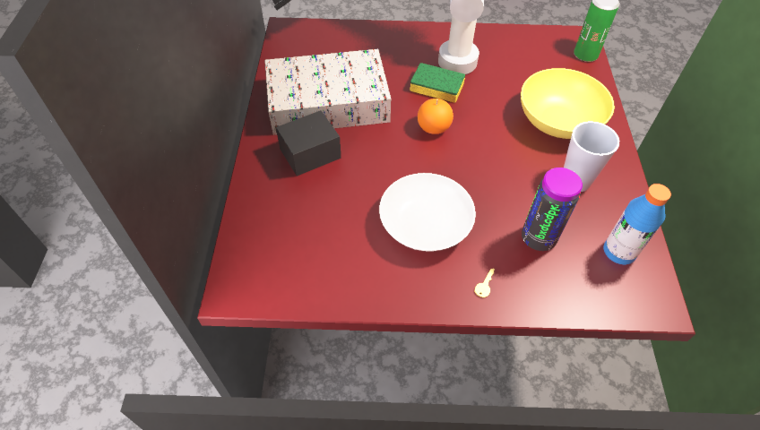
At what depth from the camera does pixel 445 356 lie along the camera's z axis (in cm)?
147.6

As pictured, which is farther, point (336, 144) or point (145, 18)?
point (336, 144)

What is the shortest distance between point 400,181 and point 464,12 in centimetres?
36.1

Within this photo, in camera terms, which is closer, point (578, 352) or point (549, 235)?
point (549, 235)

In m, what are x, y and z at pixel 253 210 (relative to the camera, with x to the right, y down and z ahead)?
(-0.218, -0.007, 0.964)

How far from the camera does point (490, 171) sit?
102.2 centimetres

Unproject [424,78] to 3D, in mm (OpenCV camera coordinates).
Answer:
(89, -275, 1129)

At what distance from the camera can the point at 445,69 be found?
114.6 cm

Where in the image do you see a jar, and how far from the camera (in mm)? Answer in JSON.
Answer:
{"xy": [551, 209], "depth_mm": 828}

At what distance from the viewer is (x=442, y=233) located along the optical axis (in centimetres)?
93.7

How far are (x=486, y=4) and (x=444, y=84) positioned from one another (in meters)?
1.458

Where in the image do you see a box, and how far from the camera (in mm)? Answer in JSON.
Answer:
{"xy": [308, 142], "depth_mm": 979}

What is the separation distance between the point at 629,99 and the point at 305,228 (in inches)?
62.49

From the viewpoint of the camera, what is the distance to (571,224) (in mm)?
956

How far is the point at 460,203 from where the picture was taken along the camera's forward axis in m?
0.955

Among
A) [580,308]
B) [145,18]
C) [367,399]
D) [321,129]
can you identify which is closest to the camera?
[145,18]

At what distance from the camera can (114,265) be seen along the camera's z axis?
162.4cm

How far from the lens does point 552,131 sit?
1.021 metres

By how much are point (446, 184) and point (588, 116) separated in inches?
13.59
